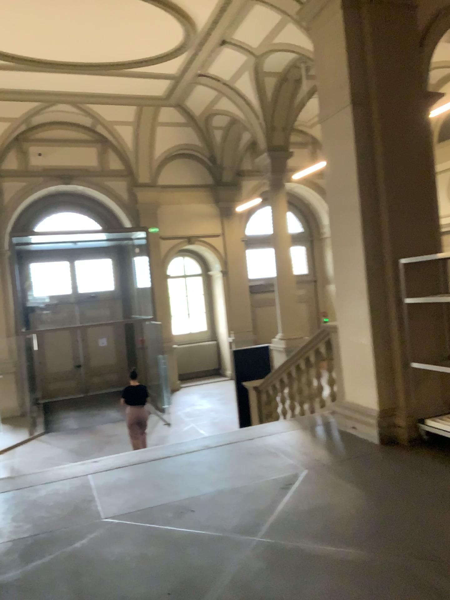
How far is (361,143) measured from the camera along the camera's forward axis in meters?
4.69

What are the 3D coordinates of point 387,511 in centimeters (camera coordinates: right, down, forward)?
(103, 137, 326)

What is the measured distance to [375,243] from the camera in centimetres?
464

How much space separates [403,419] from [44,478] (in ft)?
10.7

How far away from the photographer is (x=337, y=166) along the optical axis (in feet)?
15.8

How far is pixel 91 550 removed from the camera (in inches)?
121

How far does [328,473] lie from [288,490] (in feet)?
1.39

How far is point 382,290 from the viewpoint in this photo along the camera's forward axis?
4656 millimetres

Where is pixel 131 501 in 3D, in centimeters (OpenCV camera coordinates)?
(-70, 150, 374)

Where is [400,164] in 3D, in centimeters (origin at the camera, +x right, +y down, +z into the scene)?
(159, -122, 460)

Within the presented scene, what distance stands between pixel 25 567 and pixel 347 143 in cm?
419

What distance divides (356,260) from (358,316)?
56cm

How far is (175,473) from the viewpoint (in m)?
4.25

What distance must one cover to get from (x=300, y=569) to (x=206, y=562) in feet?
1.71

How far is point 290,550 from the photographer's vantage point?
2.87 metres

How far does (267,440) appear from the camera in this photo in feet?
16.2

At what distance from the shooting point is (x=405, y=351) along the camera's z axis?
468cm
